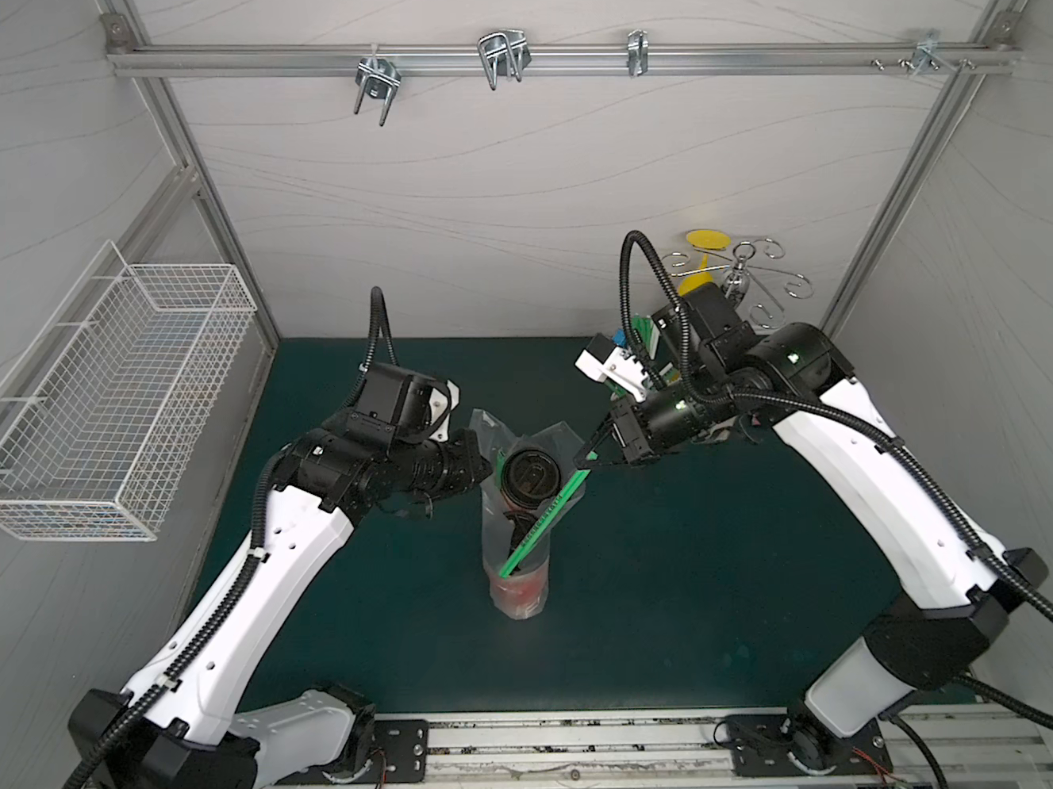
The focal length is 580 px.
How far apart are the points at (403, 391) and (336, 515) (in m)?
0.13
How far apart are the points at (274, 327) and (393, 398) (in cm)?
81.2
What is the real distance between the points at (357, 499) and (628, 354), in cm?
31.4
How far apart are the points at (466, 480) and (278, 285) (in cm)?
74.8
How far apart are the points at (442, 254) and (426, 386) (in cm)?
59.3
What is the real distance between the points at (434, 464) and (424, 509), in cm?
5.6
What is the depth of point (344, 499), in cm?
47.7
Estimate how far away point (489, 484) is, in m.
0.70
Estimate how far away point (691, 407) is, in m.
0.56
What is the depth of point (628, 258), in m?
0.59
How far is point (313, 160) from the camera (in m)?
0.96
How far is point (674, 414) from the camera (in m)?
0.56
